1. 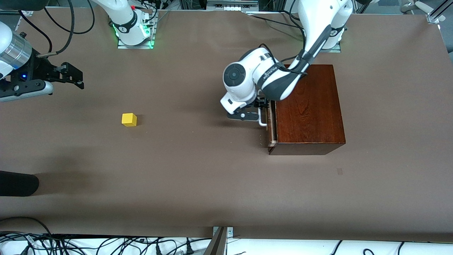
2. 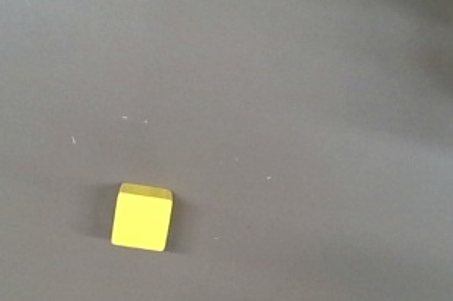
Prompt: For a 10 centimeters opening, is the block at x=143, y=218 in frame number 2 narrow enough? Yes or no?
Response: Yes

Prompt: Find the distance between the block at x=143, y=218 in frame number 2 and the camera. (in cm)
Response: 53.0 centimeters from the camera.

